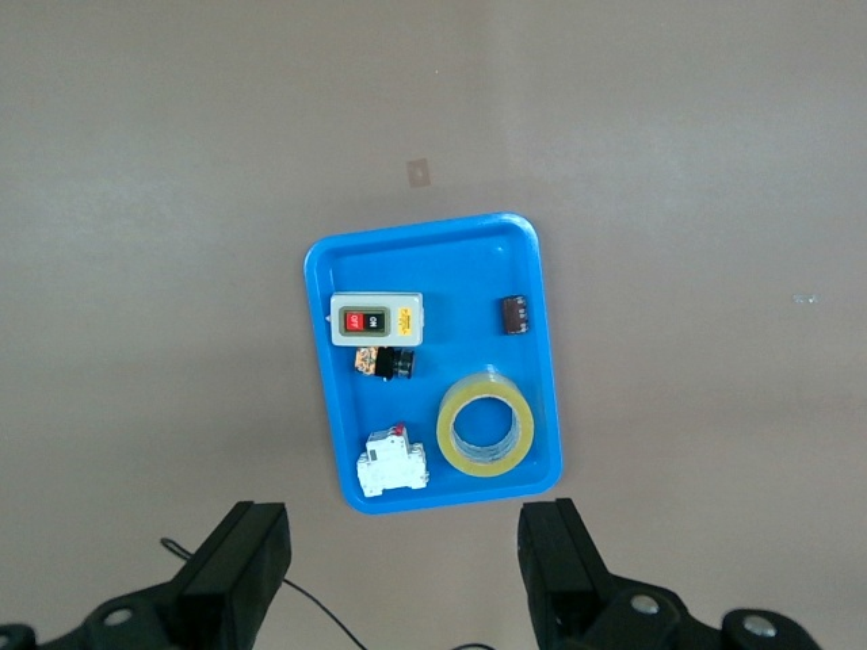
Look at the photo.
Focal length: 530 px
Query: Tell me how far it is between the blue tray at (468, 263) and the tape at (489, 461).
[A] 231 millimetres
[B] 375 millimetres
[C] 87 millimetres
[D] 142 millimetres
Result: [A] 231 millimetres
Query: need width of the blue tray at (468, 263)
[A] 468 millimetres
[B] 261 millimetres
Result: [B] 261 millimetres
